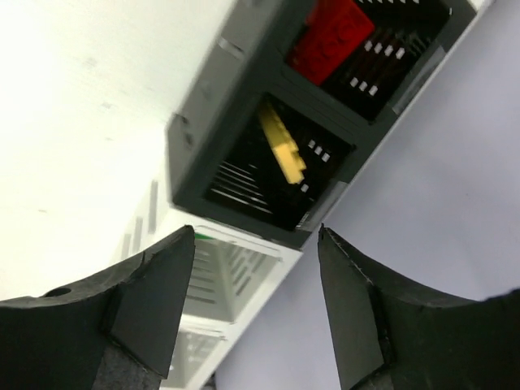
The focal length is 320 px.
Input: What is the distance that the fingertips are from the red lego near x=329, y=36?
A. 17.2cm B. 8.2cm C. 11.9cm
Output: A. 17.2cm
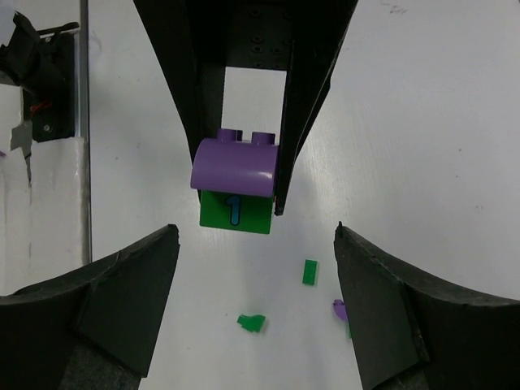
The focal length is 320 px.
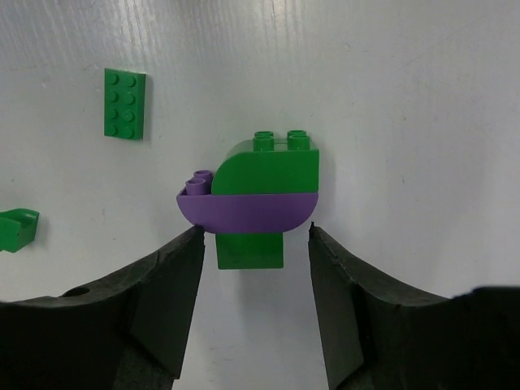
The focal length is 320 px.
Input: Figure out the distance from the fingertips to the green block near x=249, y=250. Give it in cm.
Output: 0.9cm.
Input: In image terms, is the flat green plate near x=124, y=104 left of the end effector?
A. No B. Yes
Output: B. Yes
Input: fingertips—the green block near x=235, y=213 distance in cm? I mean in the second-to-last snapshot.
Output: 1.6cm.
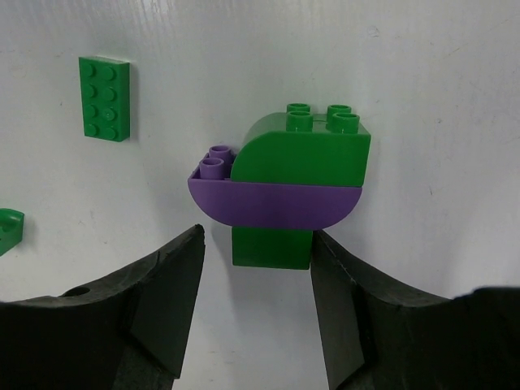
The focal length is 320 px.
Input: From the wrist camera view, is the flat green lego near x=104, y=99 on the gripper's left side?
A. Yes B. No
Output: A. Yes
